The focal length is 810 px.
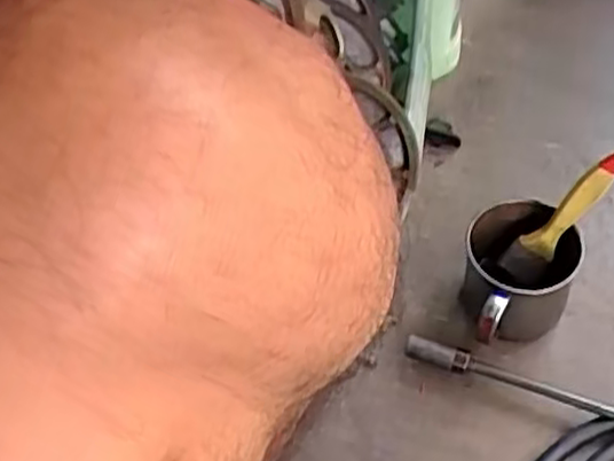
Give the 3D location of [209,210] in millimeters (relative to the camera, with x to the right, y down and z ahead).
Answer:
(-19, -4, 156)

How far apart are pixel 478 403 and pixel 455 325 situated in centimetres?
6.5

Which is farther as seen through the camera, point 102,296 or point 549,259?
point 549,259

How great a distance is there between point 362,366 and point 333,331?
17.75 inches

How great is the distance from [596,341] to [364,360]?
0.184 meters

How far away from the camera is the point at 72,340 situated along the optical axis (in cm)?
16.1

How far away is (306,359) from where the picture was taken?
0.205 m

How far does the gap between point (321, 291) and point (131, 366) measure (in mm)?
45

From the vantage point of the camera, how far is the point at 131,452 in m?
0.193

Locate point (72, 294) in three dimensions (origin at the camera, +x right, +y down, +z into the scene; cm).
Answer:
(-4.4, 1.2, 15.6)

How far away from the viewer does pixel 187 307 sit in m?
0.165

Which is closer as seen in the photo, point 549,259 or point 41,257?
point 41,257

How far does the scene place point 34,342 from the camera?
0.162m

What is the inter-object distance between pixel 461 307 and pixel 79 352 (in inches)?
20.68

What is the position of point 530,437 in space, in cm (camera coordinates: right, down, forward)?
(16.8, 15.5, 60.7)

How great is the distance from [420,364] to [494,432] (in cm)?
7.4

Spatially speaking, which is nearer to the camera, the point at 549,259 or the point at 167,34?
the point at 167,34

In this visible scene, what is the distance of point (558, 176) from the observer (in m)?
0.746

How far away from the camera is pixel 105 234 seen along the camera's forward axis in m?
0.151

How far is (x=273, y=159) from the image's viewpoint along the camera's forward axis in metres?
0.168

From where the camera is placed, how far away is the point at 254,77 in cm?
17.5
